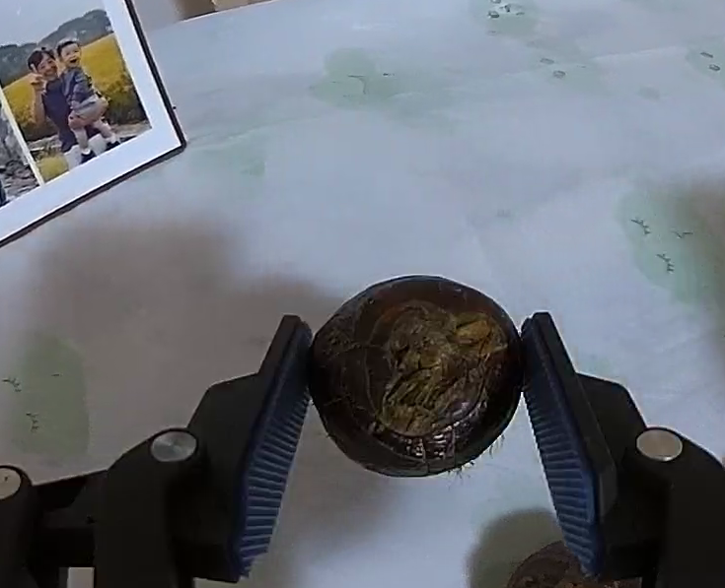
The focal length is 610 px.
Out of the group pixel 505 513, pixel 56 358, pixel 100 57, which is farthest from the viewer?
pixel 100 57

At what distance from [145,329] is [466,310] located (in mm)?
172

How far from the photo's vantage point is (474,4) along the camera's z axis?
0.361 metres

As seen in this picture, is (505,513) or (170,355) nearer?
(505,513)

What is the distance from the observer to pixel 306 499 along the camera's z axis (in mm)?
194

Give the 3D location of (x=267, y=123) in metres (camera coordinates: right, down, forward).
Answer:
(-0.053, -0.091, 0.318)

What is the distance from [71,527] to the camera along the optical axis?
0.074 m

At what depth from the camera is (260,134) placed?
0.314 metres

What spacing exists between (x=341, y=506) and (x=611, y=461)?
0.430 feet

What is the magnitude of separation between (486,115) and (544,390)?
0.231 m

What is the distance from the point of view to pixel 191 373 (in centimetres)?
22.9

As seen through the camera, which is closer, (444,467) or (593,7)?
(444,467)

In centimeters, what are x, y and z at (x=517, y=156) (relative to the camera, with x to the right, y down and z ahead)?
(7.4, -6.5, 27.8)

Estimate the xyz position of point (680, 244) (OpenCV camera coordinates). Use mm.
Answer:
(134, -17, 232)

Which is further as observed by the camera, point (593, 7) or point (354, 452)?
point (593, 7)

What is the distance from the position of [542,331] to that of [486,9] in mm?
319

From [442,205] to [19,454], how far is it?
0.696 feet

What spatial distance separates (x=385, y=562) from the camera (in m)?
0.177

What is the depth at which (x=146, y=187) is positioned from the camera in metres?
0.300

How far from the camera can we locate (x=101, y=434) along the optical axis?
215 mm

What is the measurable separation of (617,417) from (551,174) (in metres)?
0.203

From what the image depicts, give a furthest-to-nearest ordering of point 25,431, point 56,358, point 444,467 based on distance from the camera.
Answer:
1. point 56,358
2. point 25,431
3. point 444,467

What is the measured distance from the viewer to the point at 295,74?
34.5 centimetres
